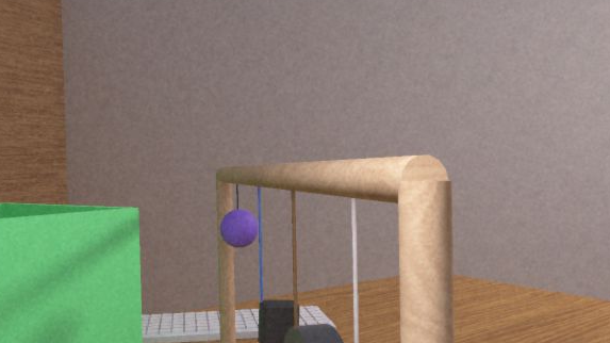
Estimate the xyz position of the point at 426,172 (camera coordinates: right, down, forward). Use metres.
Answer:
(0.043, 0.000, 0.213)

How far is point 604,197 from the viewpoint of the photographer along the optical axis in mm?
2593

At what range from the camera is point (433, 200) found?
0.203 meters

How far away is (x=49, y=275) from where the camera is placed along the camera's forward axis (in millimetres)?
549

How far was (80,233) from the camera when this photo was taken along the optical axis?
1.900 ft

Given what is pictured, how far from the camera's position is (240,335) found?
2.870 ft

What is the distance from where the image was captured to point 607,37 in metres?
2.582

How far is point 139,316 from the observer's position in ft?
2.103

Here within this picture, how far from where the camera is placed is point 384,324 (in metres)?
0.962

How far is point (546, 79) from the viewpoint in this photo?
268.9cm
